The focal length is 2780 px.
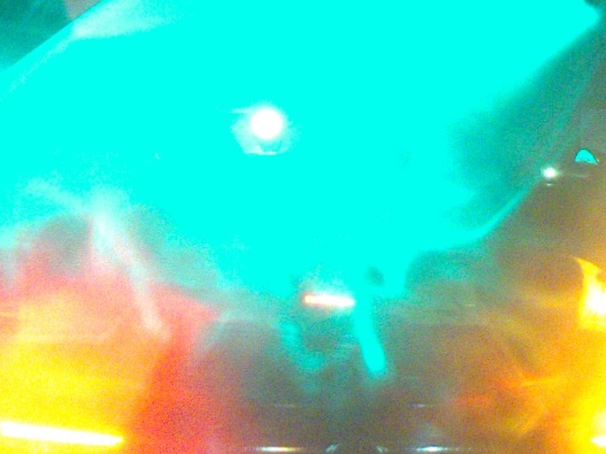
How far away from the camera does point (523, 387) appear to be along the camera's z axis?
4.90m

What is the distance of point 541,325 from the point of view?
4868 millimetres

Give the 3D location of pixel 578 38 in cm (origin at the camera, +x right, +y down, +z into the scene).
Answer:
(485, -331, 4896)

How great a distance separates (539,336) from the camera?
15.8ft

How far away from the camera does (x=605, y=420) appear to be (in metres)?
4.87

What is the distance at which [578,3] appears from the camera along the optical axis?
4890 centimetres

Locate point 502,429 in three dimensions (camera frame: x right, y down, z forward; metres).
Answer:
(0.35, 0.35, 4.87)

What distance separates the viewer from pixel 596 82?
48.9 metres

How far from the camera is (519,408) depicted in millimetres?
4865

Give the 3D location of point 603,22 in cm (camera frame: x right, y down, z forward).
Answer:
(529, -358, 4881)

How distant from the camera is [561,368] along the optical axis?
15.7ft

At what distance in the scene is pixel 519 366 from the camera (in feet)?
16.0
